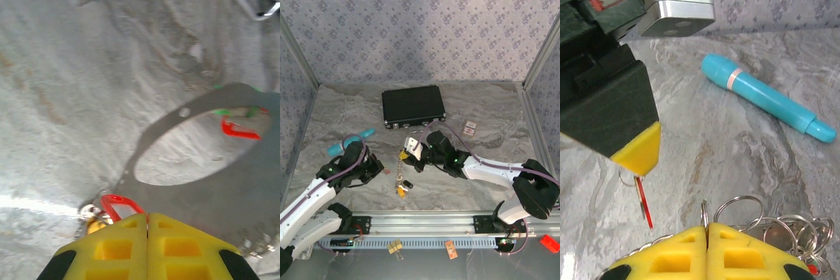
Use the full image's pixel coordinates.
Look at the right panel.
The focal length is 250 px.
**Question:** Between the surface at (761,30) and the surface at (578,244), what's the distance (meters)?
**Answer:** Estimated: 0.598 m.

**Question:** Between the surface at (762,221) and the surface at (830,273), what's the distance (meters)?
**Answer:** Estimated: 0.078 m.

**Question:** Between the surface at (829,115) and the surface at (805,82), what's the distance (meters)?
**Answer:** Estimated: 0.088 m.

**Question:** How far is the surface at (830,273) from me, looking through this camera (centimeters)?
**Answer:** About 23.4 cm from the camera.

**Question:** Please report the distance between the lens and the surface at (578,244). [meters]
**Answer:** 0.247 m, roughly.

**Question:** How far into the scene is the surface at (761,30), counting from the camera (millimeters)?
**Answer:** Looks like 618 mm.

